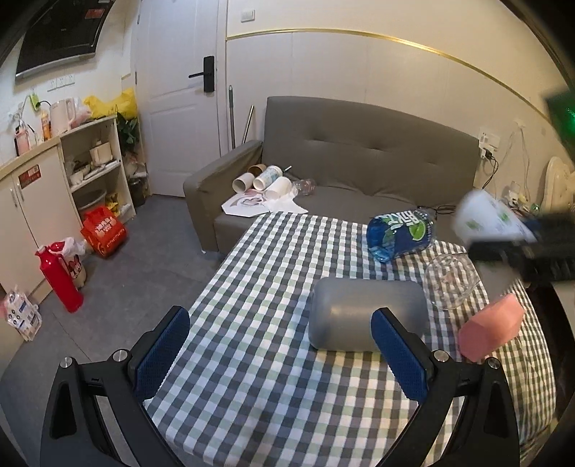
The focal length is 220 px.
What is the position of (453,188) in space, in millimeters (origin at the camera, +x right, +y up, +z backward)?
(841, 237, -876)

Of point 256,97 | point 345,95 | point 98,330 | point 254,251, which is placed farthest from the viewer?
point 256,97

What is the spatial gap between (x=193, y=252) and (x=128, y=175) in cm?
106.0

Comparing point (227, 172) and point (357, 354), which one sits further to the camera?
point (227, 172)

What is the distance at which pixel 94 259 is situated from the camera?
0.97 metres

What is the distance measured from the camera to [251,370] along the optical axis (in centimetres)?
17.0

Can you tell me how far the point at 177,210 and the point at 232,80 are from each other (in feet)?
3.17

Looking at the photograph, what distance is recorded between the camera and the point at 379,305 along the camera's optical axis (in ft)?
0.53

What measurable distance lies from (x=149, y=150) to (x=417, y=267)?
1.91 m

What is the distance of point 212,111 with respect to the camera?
1187mm

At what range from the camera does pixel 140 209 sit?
149.0cm

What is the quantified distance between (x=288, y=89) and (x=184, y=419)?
1292mm

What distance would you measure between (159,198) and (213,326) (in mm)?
1800

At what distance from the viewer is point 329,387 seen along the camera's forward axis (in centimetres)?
15.8

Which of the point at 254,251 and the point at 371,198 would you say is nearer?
the point at 254,251

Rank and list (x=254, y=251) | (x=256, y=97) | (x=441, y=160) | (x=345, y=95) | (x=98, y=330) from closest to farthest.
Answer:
(x=254, y=251) < (x=98, y=330) < (x=441, y=160) < (x=345, y=95) < (x=256, y=97)

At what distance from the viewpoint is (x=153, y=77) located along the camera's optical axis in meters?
1.11

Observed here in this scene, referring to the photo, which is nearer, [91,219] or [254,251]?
[254,251]

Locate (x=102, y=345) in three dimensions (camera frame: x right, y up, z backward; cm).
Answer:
(-74.9, -44.5, -57.6)

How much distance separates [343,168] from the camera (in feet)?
3.36

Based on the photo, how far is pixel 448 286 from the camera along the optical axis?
0.864ft

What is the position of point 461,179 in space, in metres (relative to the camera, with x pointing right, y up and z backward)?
(0.879, 0.285, -0.847)

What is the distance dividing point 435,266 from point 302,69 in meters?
1.12
